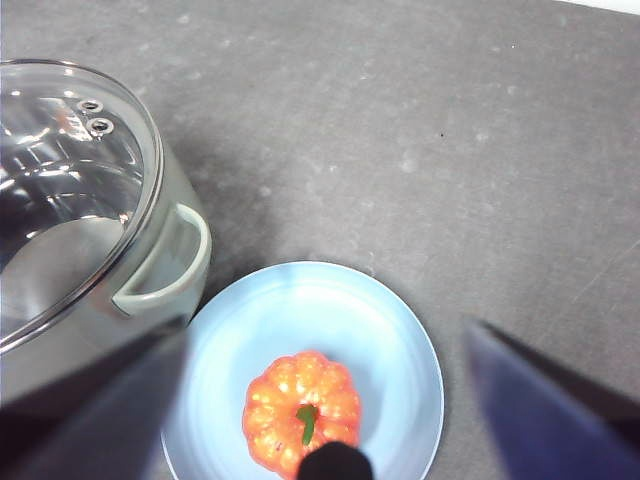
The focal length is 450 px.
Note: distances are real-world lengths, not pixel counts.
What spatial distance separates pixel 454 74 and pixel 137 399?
1.686 ft

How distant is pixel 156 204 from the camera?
273 mm

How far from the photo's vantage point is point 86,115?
1.105 feet

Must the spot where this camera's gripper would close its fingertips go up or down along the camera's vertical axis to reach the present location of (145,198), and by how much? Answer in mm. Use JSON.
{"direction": "up", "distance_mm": 50}

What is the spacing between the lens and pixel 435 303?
0.38 metres

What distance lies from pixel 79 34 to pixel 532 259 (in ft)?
1.96

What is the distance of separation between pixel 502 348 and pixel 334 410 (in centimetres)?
19.6

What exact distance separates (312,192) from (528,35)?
34.9 centimetres

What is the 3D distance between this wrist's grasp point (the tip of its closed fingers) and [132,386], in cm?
5.6

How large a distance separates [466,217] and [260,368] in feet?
0.75

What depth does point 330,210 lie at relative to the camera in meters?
0.43

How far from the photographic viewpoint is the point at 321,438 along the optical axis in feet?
0.90

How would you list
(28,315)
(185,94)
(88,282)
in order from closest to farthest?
(88,282) → (28,315) → (185,94)

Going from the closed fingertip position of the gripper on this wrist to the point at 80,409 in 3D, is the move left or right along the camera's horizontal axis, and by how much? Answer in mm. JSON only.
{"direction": "left", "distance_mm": 43}

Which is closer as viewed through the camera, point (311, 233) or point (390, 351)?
point (390, 351)

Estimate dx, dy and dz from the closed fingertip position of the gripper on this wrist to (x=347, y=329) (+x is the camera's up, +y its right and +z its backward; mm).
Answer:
(-48, 16, -231)

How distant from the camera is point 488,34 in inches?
21.93

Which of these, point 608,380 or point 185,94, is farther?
point 185,94

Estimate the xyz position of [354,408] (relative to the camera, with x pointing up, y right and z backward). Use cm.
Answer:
(-10.8, 1.7, -28.7)

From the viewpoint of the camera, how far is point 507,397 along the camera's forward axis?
0.345 ft

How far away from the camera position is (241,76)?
20.78 inches

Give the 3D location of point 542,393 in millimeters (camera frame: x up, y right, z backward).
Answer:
(-32, 44, -92)

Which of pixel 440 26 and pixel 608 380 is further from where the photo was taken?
pixel 440 26

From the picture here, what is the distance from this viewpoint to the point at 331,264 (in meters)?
0.37

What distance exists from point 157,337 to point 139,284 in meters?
0.17

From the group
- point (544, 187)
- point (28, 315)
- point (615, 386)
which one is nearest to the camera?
point (615, 386)

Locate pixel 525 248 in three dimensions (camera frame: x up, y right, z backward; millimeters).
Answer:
(-9, 175, -401)
